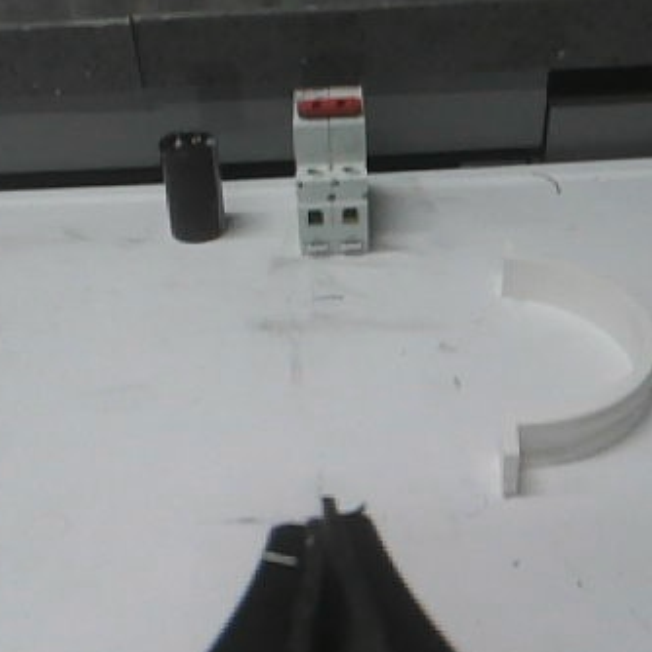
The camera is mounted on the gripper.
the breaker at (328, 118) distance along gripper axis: 376 mm
